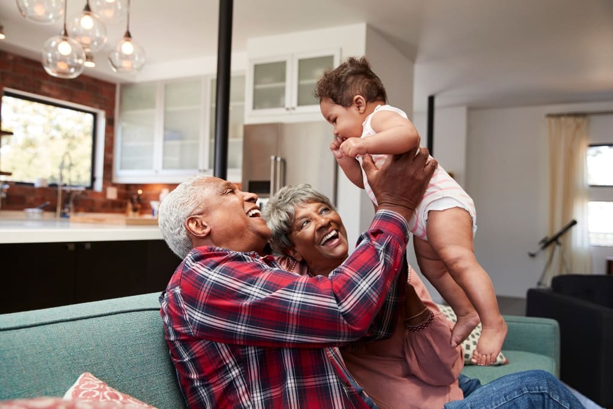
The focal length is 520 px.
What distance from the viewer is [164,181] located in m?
6.29

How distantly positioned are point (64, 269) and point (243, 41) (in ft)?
12.1

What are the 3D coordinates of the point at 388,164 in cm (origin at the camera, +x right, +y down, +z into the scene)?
(19, -9, 121)

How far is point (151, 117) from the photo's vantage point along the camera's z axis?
641 centimetres

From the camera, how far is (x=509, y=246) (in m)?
7.91

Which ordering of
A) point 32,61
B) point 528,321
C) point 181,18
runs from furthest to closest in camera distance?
1. point 32,61
2. point 181,18
3. point 528,321

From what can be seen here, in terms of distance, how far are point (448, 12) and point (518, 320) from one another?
8.91ft

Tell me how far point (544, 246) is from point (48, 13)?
7069mm

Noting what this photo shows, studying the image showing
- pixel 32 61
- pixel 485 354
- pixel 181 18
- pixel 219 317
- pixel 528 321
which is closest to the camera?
pixel 219 317

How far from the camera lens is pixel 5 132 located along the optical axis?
3588 millimetres

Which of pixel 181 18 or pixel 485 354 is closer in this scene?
pixel 485 354

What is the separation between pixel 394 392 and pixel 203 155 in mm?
4887

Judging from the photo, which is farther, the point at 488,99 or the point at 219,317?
the point at 488,99

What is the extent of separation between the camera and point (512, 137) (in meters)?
7.96

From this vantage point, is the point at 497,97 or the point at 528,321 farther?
the point at 497,97

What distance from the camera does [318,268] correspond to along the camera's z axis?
1.63 metres

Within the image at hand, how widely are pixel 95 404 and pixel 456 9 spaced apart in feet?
14.6

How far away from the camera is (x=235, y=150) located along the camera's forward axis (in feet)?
18.6

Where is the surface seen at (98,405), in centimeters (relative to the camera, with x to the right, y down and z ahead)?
(-20, 19, 50)

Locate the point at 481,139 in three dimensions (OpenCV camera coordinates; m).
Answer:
(2.77, -1.02, 8.16)

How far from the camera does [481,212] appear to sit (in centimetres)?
818

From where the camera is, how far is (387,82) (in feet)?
17.1

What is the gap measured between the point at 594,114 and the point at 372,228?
7495 mm
